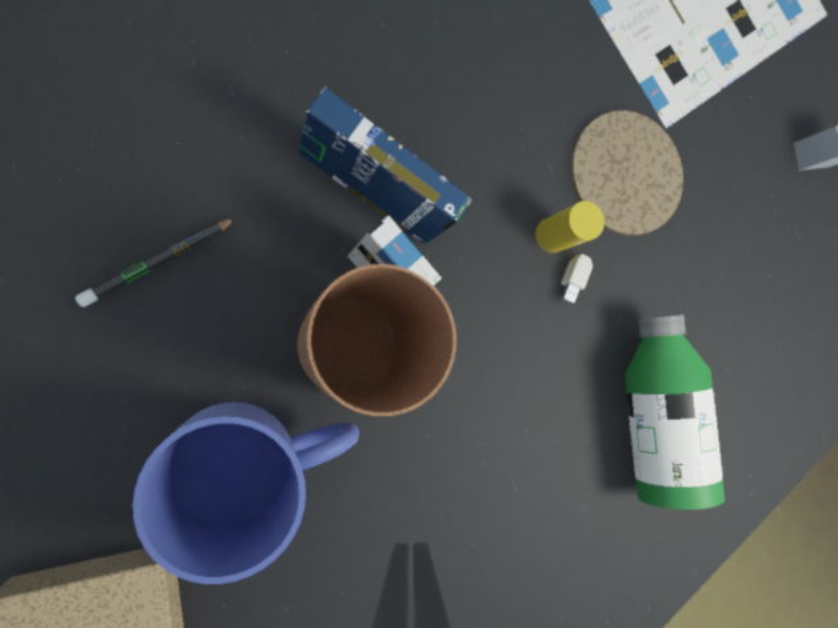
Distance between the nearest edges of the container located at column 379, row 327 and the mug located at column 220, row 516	1.2 cm
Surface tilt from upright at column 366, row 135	90 deg
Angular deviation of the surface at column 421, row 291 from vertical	1 deg
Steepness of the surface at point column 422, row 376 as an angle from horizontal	89 deg
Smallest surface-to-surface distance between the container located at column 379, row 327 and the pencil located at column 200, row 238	7.3 cm
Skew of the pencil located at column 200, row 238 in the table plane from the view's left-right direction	33 deg
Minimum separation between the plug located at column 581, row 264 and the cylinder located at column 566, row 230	1.1 cm
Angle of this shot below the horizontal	74 deg
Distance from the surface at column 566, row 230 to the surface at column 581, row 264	4.3 cm
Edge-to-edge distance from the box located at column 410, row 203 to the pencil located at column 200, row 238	6.1 cm
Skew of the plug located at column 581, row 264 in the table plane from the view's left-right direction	66 deg
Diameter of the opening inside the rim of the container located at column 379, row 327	6.8 cm
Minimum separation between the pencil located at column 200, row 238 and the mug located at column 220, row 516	8.8 cm
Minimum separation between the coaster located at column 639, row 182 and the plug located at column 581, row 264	3.2 cm
